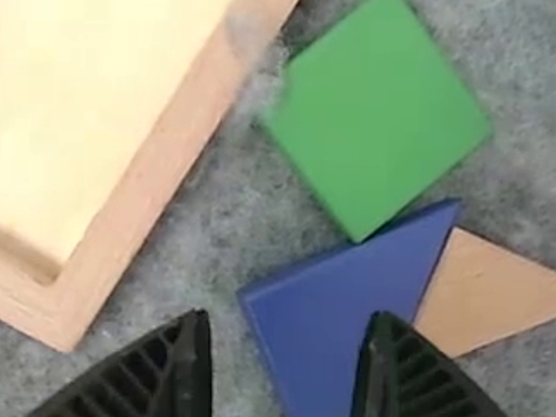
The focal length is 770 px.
1. In the real world, how wide is the green square near (374, 118)?
Options: 0.6 inches | 1.4 inches | 0.9 inches
1.4 inches
2. Depth to the dark blue triangle near (308, 312), please.
Options: 10.0 inches | 6.0 inches | 16.5 inches | 3.6 inches
6.0 inches
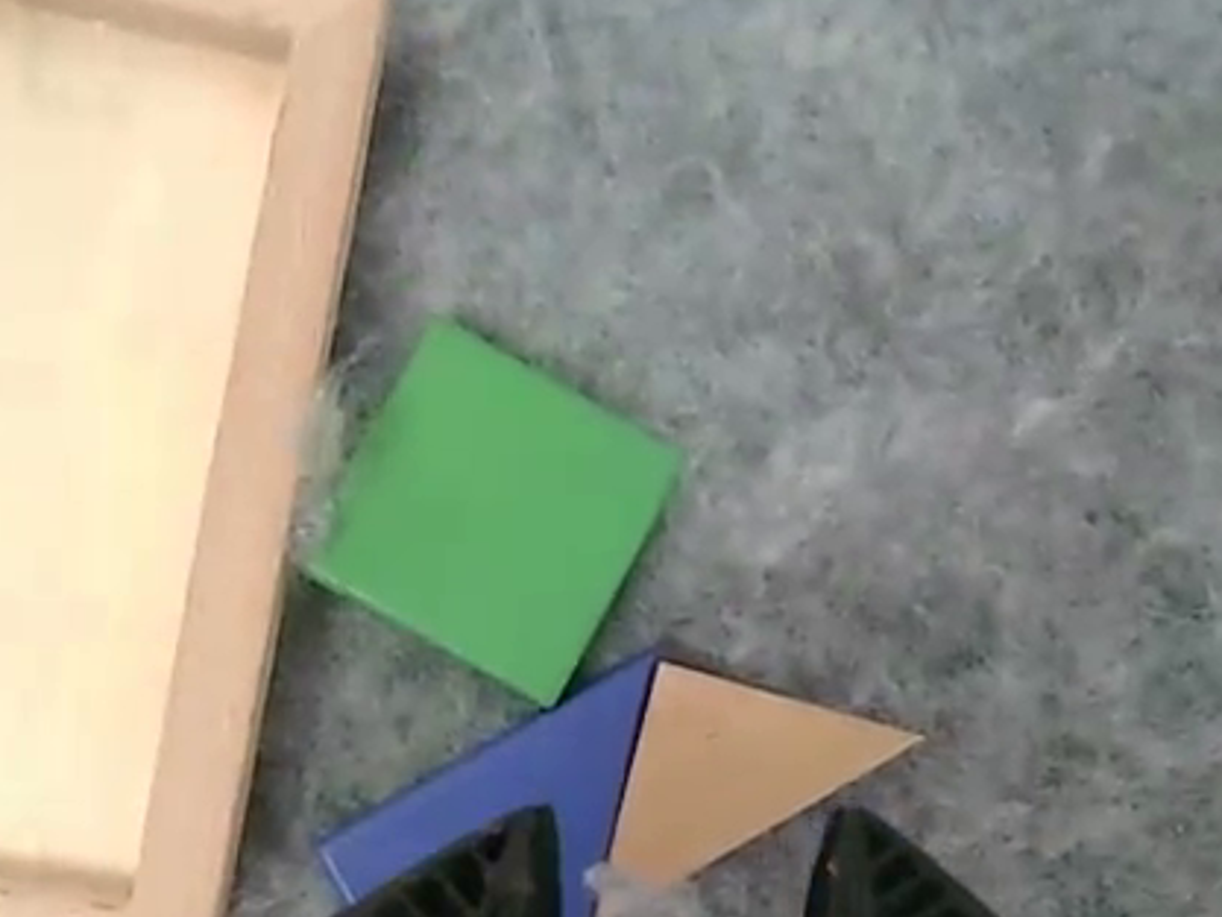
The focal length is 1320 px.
3. Depth to the dark blue triangle near (569, 757), please.
Options: 10.4 inches | 6.4 inches
6.4 inches
